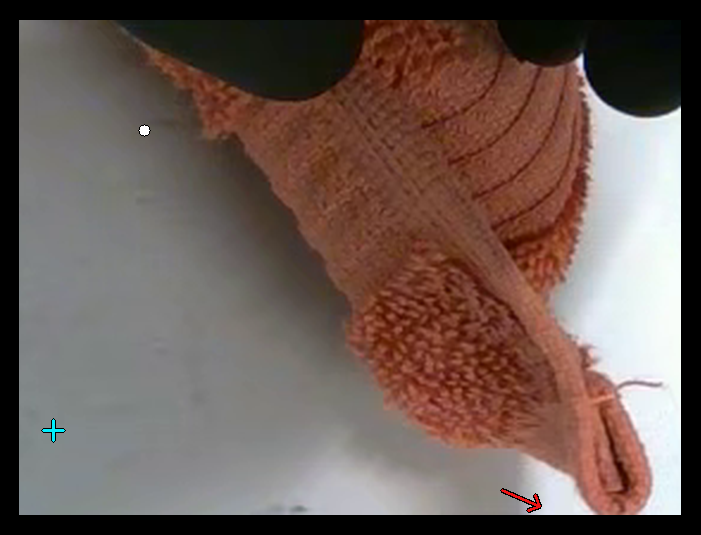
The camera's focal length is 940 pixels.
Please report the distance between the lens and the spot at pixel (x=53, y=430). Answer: approx. 128 mm
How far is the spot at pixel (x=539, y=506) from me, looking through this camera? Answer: approx. 163 mm
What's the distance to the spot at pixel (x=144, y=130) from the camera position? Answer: approx. 152 mm
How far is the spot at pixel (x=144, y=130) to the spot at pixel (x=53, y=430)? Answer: approx. 48 mm
